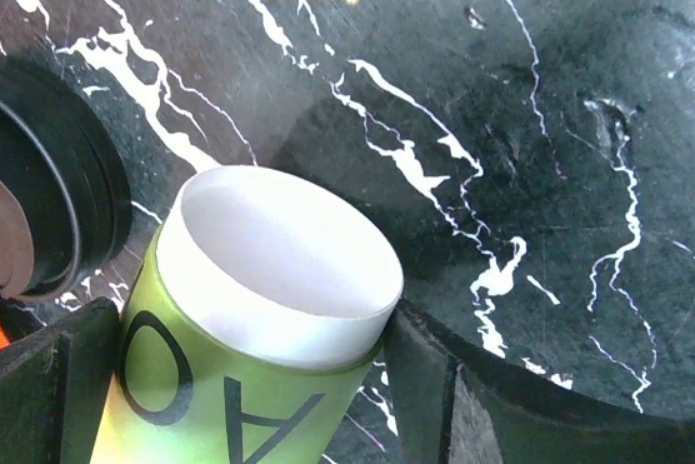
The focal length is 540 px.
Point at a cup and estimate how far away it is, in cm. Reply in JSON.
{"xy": [266, 292], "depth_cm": 11.1}
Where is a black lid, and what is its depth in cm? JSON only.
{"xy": [1, 163], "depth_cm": 16.7}
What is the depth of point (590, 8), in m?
0.112
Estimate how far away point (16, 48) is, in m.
0.189
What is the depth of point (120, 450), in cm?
13.7
